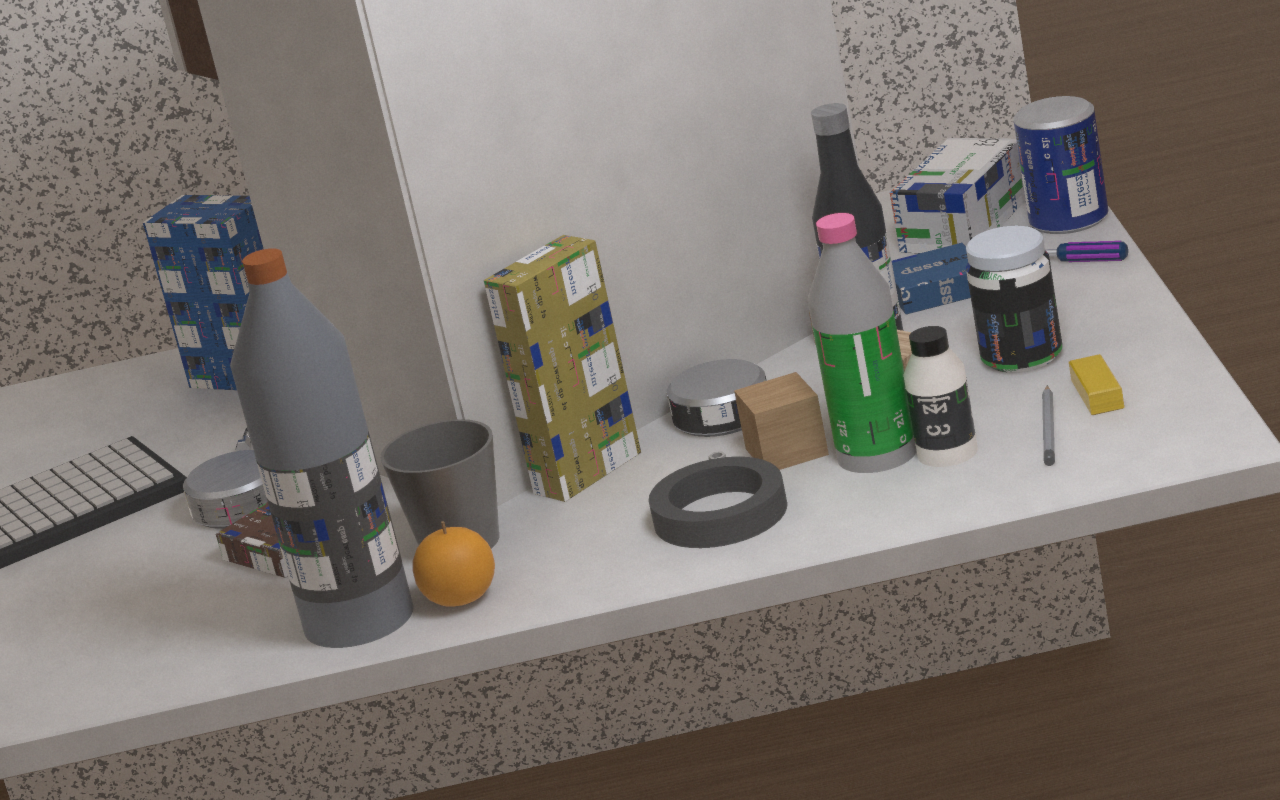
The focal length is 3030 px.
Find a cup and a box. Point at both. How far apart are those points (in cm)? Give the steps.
Cup: pixel (445, 477), depth ≈ 237.8 cm
Box: pixel (563, 366), depth ≈ 245.6 cm
Gap in the image plane ≈ 12.7 cm
Depth gap = 245.6 - 237.8 = 7.8 cm
Distance = √(gap in the image plane² + depth gap²) = √(12.7² + 7.8²) = 14.9 cm
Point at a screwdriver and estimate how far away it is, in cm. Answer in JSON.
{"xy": [1090, 251], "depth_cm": 270.8}
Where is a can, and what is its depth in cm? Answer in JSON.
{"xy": [224, 489], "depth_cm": 255.1}
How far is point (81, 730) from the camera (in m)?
2.30
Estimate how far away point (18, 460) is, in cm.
278.3
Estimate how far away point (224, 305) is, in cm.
278.9
